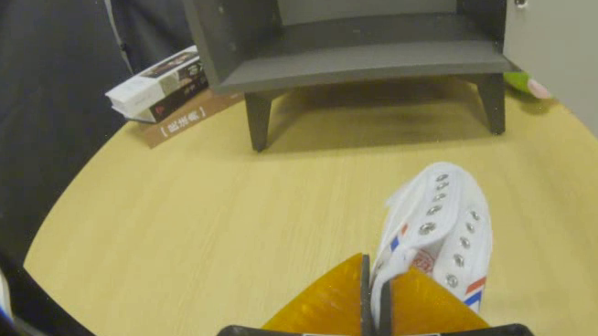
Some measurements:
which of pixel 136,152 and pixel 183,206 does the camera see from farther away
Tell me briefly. It's pixel 136,152.
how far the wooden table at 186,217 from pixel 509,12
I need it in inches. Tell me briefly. Around 18.7in, point to point.
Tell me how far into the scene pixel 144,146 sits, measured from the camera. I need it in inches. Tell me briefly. Approximately 21.4in.
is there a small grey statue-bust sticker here Nope.
